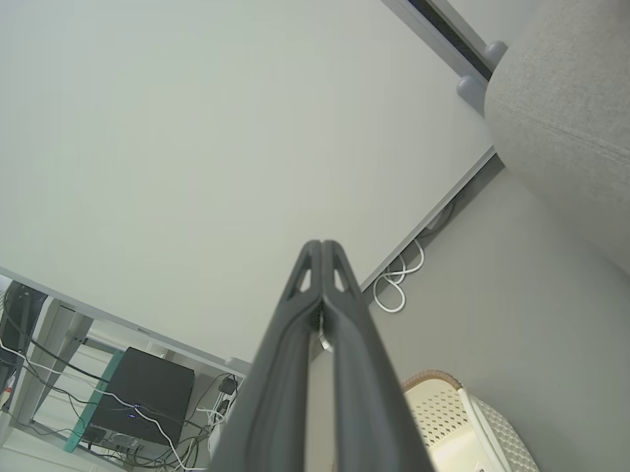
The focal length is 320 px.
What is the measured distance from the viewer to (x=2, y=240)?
74.3 centimetres

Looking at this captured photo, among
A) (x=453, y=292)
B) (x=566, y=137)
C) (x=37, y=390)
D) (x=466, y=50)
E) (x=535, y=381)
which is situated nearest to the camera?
(x=566, y=137)

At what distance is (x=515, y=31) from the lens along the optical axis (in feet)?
1.94

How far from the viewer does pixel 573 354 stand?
453 millimetres

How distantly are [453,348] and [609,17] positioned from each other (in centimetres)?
57.0

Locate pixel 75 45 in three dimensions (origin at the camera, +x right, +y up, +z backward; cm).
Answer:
(-42.7, 33.9, -55.9)

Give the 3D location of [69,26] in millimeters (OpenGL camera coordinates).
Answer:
(-427, 365, -543)

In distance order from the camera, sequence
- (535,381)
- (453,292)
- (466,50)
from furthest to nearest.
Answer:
(453,292), (466,50), (535,381)

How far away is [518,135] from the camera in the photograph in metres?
0.32

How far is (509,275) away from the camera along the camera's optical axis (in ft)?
1.99

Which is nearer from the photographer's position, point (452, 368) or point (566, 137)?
point (566, 137)

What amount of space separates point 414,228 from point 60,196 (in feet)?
2.67

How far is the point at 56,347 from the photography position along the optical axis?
3.648 ft

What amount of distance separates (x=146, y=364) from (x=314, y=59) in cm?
209.1

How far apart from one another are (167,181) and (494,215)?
72.7 cm

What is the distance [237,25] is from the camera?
563mm

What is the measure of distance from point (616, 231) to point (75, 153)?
2.803ft

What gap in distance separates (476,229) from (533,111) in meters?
0.49

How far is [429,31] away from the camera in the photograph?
58.9 centimetres

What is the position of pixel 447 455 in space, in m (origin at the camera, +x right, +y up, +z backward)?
(0.224, -0.371, -0.527)

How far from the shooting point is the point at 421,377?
47.2 centimetres

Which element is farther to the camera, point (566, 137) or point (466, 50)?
point (466, 50)

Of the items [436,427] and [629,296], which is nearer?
[629,296]
